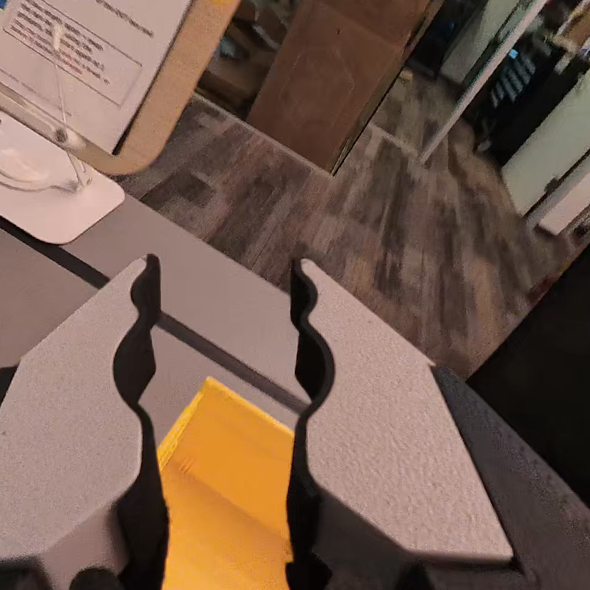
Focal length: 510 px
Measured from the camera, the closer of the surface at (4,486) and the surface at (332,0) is the surface at (4,486).
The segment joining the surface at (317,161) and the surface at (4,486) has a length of 116 inches.
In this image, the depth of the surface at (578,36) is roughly 189 inches.
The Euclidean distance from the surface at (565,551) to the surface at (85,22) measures 19 inches.
